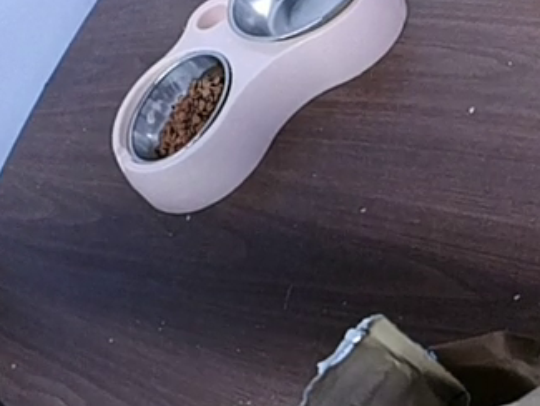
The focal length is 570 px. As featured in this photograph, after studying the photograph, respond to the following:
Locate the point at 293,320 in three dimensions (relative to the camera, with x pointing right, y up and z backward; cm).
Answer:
(1.6, -8.3, -39.5)

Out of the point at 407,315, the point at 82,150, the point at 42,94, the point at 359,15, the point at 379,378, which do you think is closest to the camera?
the point at 379,378

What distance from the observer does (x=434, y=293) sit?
35.3cm

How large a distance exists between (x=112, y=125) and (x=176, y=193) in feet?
0.62

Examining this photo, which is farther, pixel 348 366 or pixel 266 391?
pixel 266 391

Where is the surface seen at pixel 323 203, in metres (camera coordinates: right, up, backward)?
(0.040, -0.001, -0.428)

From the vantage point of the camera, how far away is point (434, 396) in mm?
123

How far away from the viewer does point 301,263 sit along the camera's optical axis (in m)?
0.41

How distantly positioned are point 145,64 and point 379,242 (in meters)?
0.39

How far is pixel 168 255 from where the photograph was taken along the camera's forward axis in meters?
0.48

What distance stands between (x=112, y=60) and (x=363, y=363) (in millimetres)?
637

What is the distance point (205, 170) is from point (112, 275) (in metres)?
0.14

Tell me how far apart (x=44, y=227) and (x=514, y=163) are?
48.2 centimetres

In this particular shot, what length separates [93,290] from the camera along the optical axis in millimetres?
511

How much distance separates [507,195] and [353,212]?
113mm

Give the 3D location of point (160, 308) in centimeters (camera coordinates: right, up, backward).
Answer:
(-9.2, -8.6, -46.0)

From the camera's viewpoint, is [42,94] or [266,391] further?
[42,94]

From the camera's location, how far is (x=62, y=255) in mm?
556

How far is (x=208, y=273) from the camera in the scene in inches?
17.76

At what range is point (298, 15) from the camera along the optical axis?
0.52 meters

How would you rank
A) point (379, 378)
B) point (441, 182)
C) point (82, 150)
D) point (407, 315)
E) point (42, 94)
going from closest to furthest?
point (379, 378) < point (407, 315) < point (441, 182) < point (82, 150) < point (42, 94)

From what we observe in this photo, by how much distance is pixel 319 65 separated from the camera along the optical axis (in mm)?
461

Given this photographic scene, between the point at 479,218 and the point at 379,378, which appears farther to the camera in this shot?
the point at 479,218
